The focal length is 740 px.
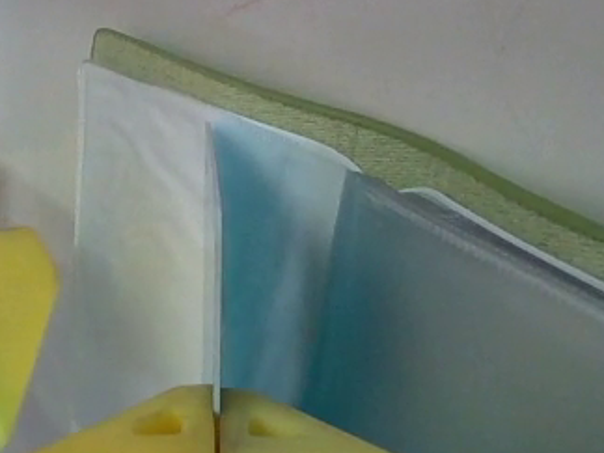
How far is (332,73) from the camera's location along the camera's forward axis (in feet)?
0.392

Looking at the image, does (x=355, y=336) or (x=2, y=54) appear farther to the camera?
(x=2, y=54)

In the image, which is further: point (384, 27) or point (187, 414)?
point (384, 27)

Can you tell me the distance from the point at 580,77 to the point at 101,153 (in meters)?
0.124

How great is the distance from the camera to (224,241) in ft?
0.479

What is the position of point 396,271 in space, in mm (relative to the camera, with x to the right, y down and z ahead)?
(14, 7, 114)

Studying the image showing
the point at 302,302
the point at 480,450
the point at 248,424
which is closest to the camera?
the point at 248,424

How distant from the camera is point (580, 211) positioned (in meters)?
0.094

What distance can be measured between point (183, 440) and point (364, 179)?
0.175 ft

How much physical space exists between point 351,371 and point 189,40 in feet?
0.239

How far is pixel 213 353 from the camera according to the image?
154 millimetres

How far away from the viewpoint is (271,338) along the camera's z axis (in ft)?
0.456

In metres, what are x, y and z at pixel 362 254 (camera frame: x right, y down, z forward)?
(0.009, 0.004, 0.119)

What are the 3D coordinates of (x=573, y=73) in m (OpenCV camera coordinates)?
(0.032, -0.019, 0.091)

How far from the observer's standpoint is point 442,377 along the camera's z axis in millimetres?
111

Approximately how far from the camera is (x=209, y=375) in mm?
156

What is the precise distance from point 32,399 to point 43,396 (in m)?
0.011

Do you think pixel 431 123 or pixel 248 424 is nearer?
pixel 248 424

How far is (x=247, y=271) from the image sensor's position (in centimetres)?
14.2

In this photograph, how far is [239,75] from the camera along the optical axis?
137 millimetres

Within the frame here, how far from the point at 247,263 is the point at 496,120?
59 mm

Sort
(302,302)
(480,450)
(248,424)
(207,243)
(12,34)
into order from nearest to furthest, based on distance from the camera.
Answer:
(248,424), (480,450), (302,302), (207,243), (12,34)
